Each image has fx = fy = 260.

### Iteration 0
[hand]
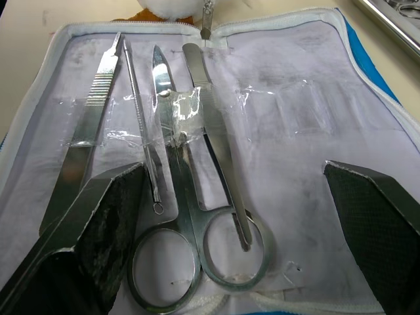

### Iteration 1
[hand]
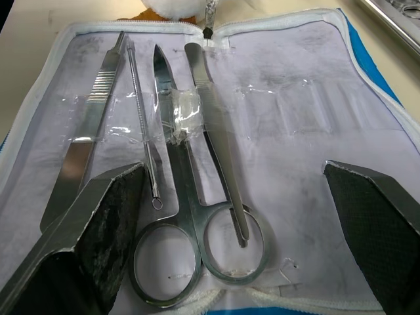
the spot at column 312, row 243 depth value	85 mm
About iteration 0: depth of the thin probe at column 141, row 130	109 mm
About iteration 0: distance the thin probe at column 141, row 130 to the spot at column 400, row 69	145 mm
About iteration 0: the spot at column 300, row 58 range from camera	135 mm
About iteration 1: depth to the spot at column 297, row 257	84 mm
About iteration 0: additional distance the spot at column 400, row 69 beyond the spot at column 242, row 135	36 mm
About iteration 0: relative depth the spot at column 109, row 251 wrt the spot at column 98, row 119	-42 mm
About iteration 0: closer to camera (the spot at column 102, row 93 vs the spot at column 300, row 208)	the spot at column 300, row 208
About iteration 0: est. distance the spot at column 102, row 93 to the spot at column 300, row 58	101 mm
